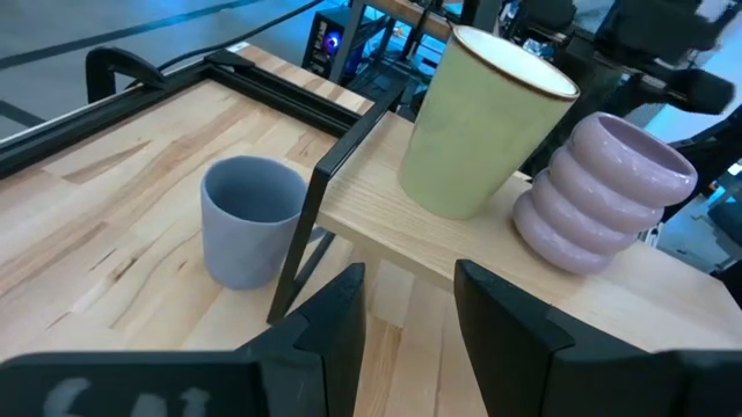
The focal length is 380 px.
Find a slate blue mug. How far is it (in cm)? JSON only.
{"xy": [253, 189], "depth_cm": 35.5}
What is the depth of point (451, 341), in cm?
40.1
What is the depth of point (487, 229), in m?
0.308
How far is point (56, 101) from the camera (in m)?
1.607
